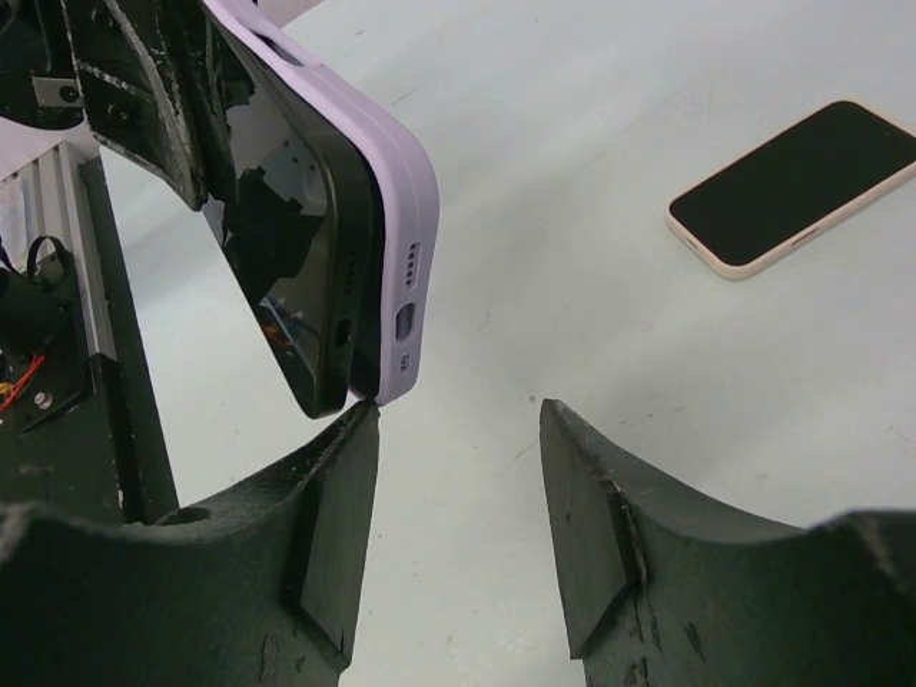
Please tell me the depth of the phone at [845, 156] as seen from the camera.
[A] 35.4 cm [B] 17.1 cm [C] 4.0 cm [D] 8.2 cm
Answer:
[A] 35.4 cm
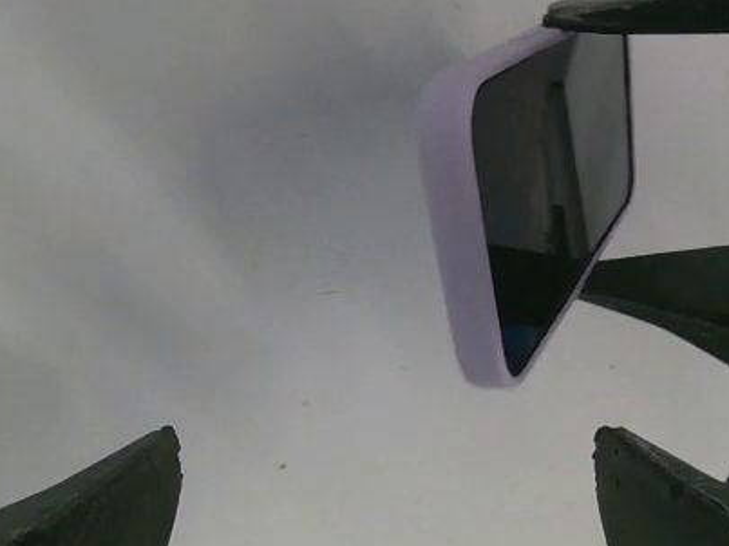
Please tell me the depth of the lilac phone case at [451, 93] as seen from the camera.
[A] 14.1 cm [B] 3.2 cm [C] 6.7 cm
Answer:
[A] 14.1 cm
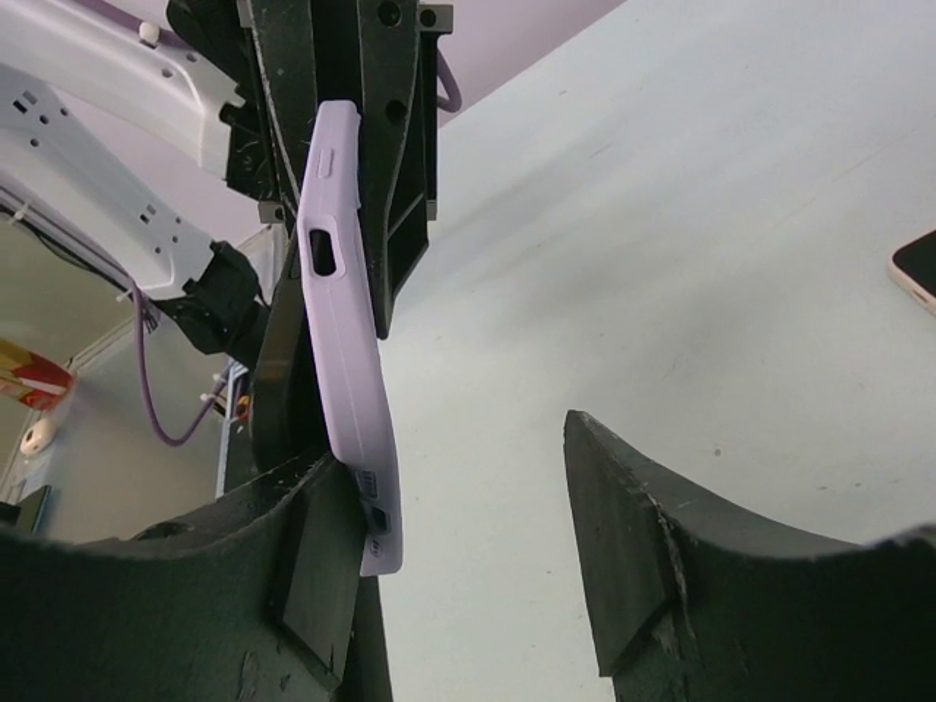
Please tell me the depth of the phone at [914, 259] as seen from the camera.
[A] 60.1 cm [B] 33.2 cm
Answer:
[B] 33.2 cm
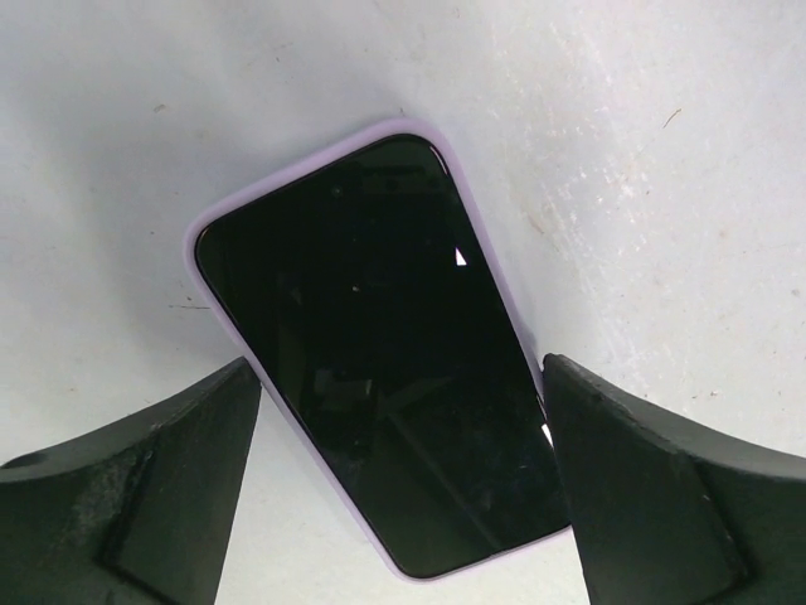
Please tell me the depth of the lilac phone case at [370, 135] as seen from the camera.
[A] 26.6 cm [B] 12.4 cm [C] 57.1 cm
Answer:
[B] 12.4 cm
